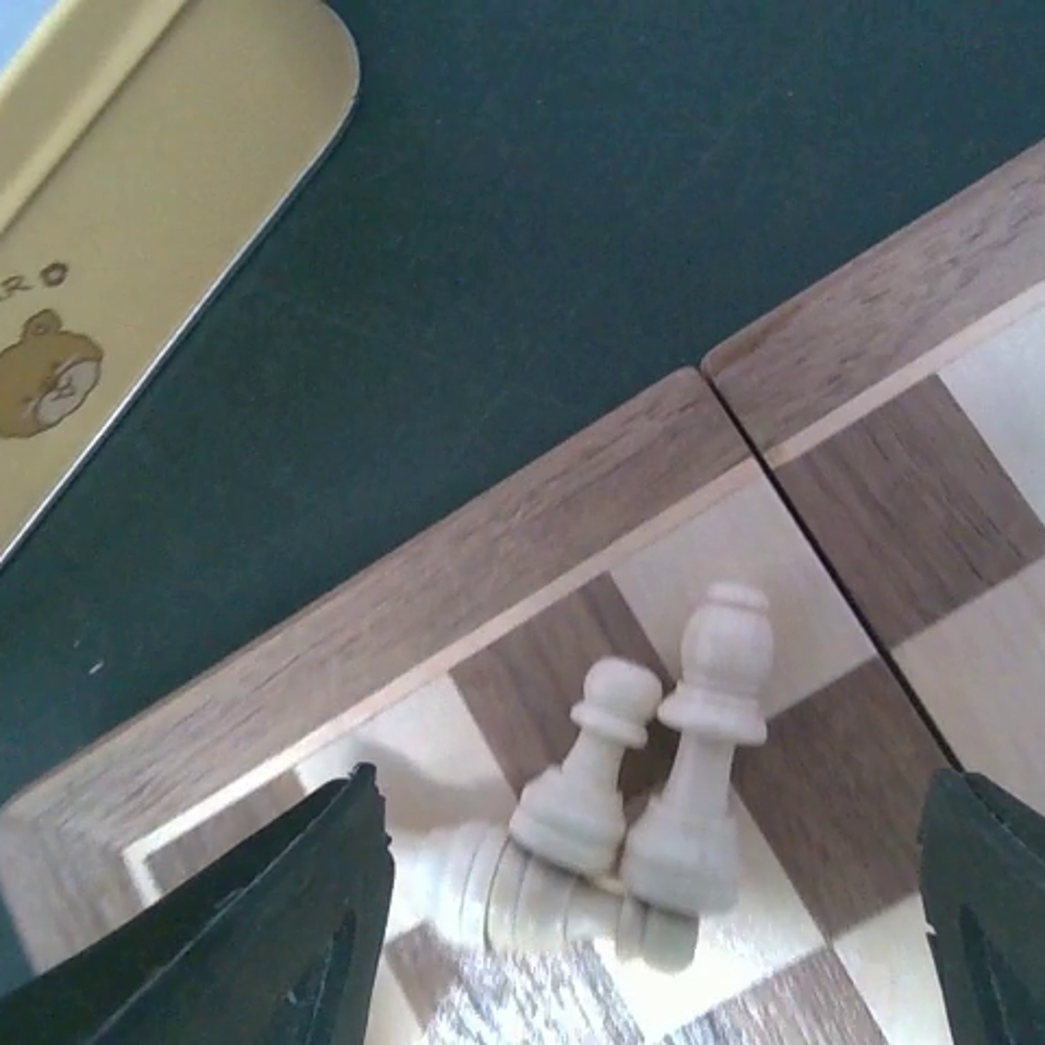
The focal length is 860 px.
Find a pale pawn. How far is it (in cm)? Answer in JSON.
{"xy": [678, 865], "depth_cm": 11.0}
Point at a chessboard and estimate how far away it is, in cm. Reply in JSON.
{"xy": [1022, 499], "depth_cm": 12.1}
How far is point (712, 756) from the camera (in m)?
0.112
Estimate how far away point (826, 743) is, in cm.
12.1
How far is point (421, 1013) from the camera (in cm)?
12.7
